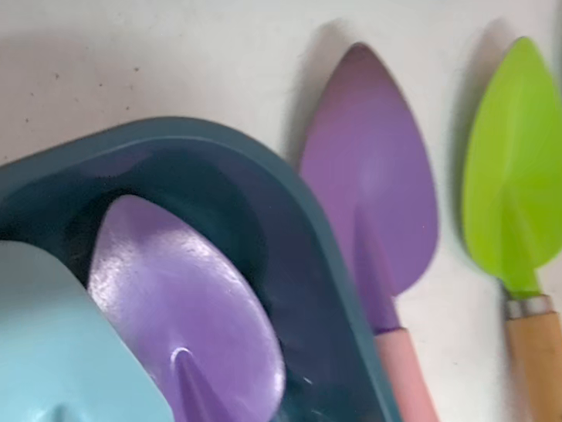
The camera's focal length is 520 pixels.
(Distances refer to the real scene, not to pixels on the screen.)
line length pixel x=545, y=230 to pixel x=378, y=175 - 102 millimetres
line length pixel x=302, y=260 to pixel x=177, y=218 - 53 millimetres
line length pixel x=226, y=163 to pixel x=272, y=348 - 79 millimetres
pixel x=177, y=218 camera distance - 193 millimetres
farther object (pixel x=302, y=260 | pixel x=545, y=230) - pixel x=545, y=230
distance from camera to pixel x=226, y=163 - 159 millimetres
